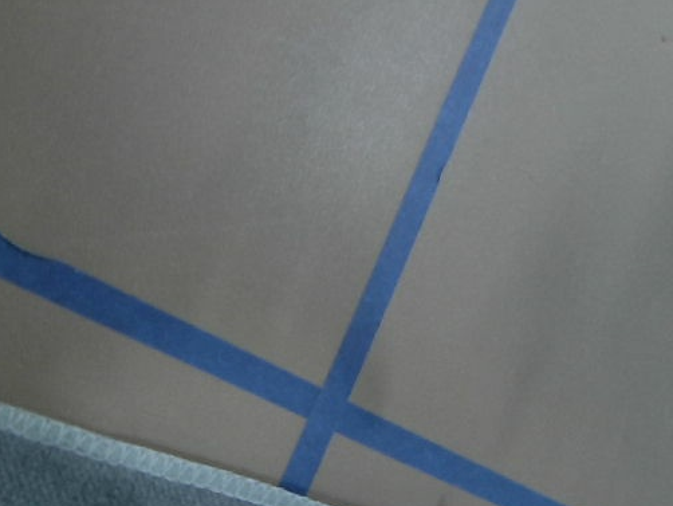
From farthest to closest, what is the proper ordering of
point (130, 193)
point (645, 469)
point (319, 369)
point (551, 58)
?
point (645, 469)
point (551, 58)
point (319, 369)
point (130, 193)

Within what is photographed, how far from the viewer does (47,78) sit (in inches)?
6.18

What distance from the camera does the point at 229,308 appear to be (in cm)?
17.7

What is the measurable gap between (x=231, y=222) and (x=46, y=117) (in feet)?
0.181

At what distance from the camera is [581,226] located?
0.778 feet

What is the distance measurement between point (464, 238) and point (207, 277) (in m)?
0.090

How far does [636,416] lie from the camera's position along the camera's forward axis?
249mm

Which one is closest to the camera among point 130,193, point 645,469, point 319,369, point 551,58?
point 130,193

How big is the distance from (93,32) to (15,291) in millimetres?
70

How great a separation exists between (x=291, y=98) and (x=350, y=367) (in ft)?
0.275

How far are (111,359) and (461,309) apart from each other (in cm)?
11.4

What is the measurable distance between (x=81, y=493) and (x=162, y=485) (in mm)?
21

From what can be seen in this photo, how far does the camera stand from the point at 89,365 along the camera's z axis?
16.0 cm

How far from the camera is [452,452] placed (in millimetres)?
210

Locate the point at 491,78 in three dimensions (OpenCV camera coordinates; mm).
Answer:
(53, -60, 219)

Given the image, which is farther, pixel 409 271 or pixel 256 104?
pixel 409 271

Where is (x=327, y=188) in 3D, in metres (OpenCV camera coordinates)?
(-0.003, -0.020, 0.191)

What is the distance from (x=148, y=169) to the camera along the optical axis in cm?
16.8

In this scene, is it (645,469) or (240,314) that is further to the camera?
(645,469)

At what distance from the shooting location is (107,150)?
163mm

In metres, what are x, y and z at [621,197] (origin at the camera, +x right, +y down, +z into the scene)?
(0.110, -0.021, 0.246)

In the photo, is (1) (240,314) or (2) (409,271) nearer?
(1) (240,314)

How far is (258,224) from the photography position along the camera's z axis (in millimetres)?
181
